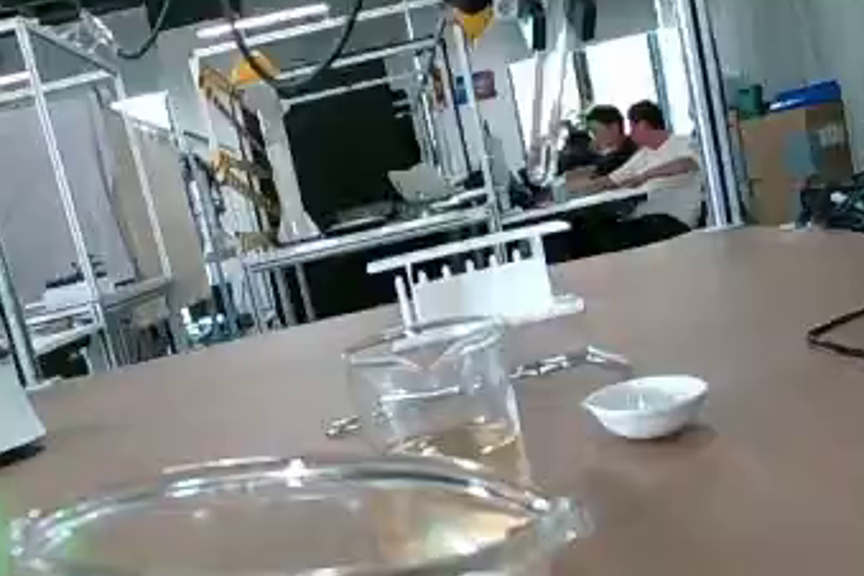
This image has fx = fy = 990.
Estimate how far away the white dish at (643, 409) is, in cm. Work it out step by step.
True size ≈ 5.9 cm
Opposite edges: (596, 415), (705, 401)
Size in pixels = √((705 − 596)² + (415 − 401)²) = 110 px
Depth = focal length × true size / size in pixels = 990 × 5.9 / 110 = 53.1 cm
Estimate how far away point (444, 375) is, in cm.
42.4
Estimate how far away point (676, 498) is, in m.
0.458
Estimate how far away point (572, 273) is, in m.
1.415
